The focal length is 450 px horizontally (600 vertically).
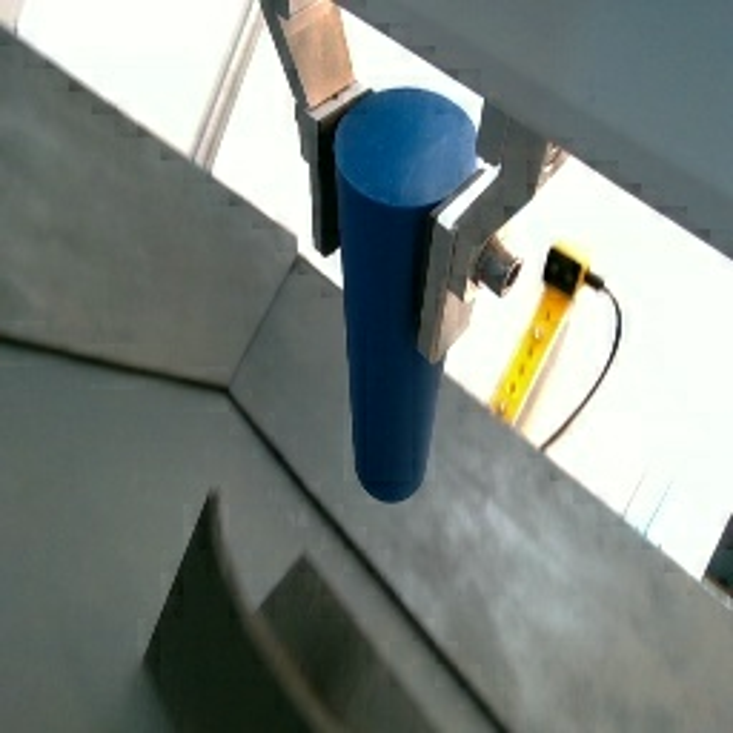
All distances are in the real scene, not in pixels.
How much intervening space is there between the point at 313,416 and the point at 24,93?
347 mm

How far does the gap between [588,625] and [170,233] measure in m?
0.502

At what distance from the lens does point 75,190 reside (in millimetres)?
411

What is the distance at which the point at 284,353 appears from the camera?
0.565 meters

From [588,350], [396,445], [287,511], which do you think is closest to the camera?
[396,445]

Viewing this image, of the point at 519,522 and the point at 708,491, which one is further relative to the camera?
the point at 708,491

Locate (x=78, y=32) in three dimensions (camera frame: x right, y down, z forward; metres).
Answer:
(-0.496, -0.449, 0.789)

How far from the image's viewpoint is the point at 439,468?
46.4 cm

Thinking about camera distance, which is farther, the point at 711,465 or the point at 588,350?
the point at 588,350

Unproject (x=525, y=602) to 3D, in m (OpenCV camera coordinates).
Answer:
(0.145, 0.151, 0.385)

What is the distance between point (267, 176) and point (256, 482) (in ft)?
1.989

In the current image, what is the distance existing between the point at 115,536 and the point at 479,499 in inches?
12.52

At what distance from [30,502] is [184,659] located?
0.125 meters

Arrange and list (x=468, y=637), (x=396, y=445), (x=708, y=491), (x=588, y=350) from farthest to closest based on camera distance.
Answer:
(x=588, y=350) → (x=708, y=491) → (x=468, y=637) → (x=396, y=445)

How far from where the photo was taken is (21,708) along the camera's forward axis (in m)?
0.176

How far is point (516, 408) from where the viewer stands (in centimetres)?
55.3

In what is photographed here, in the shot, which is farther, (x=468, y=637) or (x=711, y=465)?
(x=711, y=465)

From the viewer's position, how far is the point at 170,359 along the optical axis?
475mm

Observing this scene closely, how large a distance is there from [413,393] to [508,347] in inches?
18.44

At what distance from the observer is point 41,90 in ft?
1.309

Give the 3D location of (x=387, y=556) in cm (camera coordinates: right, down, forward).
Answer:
(2.8, 12.9, 41.2)

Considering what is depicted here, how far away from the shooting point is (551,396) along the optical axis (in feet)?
1.877

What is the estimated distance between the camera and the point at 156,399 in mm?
433
